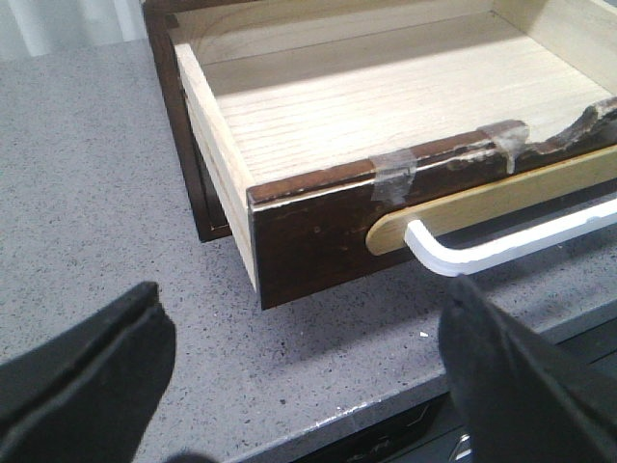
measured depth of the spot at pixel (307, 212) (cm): 20
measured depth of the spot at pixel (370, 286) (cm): 38
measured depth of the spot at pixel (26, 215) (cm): 44
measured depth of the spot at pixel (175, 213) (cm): 44
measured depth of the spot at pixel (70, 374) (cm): 7
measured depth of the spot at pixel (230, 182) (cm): 23
